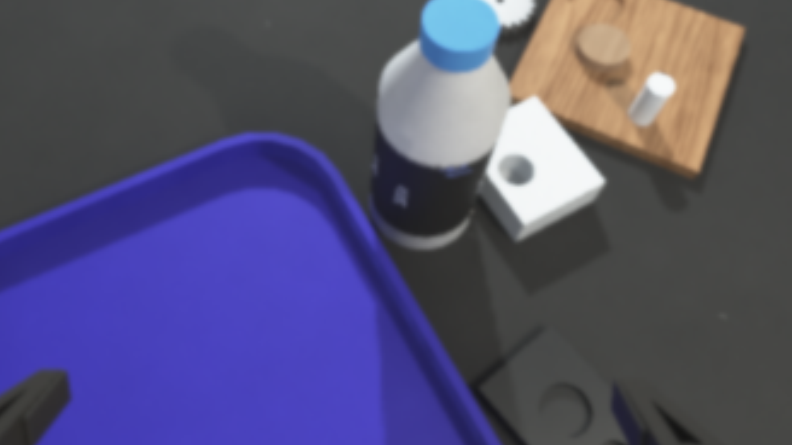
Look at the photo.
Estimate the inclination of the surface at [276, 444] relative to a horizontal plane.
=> about 0°
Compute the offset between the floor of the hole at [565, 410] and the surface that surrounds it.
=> about 0.4 cm
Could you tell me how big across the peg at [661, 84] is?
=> about 1.5 cm
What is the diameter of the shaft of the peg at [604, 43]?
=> about 3.2 cm
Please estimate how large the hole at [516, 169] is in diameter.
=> about 2.1 cm
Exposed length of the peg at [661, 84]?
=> about 3.0 cm
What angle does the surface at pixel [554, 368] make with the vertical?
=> about 90°
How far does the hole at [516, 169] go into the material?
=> about 1.9 cm
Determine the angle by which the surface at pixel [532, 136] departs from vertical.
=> about 90°
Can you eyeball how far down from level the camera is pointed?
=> about 63°
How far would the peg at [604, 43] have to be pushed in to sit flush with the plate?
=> about 0.9 cm
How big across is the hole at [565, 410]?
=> about 2.6 cm
